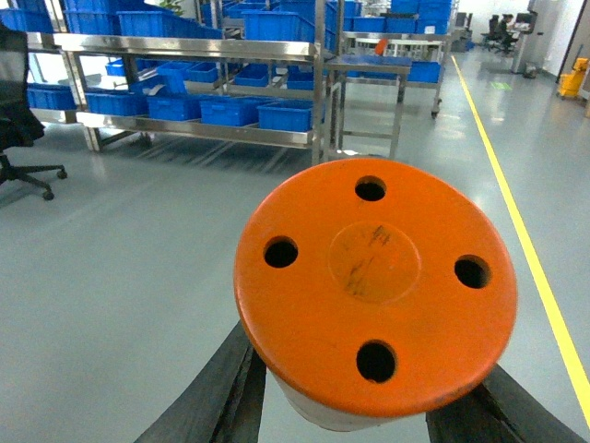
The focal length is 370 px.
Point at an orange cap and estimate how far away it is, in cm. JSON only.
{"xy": [373, 277], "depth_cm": 6.4}
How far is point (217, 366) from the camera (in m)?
0.073
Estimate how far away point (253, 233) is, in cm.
6.7
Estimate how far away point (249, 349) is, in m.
0.073
